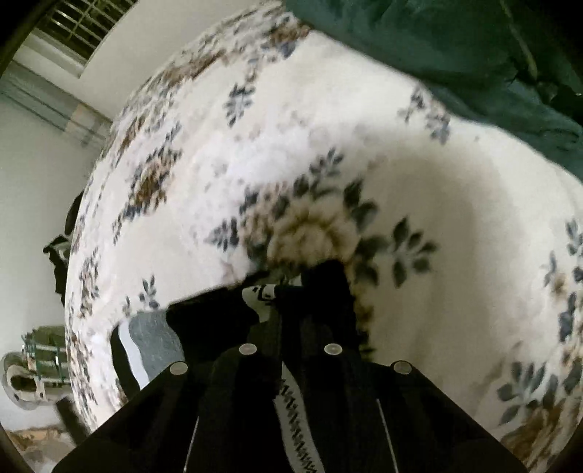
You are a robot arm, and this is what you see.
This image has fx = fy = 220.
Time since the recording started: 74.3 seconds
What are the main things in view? Floral fabric, dark cloth, grey cloth, dark green fabric, black gripper
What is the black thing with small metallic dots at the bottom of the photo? It is the gripper that the camera is mounted with.
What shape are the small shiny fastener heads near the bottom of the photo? They are round.
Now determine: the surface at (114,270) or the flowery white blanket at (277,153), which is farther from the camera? The surface at (114,270)
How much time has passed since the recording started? 74.3 seconds have passed since the recording started.
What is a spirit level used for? A spirit level is used to check whether a surface is level or upright.
